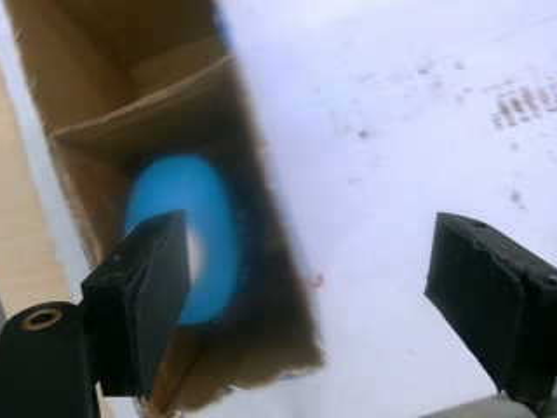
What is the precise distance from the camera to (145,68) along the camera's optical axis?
34.1cm

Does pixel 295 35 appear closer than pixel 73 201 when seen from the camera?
No

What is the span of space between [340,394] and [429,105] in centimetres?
27.0

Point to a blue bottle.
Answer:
[194, 235]

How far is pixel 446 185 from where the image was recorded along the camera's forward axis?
0.335 meters

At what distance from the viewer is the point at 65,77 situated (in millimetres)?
212

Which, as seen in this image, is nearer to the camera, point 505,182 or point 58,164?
point 58,164

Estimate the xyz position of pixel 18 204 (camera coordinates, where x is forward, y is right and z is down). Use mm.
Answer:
(368, -259, -4)

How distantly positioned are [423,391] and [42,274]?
37.9cm

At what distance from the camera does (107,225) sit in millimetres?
203

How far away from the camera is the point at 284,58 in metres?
0.339

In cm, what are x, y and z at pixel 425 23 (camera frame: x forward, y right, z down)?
(33.4, 12.9, -16.4)

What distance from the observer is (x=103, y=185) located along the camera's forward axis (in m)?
0.213

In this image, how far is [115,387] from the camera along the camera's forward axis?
0.070 meters

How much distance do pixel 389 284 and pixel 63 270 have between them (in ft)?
1.021

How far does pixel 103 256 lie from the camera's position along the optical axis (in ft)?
0.620

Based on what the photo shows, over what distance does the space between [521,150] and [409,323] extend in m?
0.180

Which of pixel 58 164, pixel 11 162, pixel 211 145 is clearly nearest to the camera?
pixel 58 164
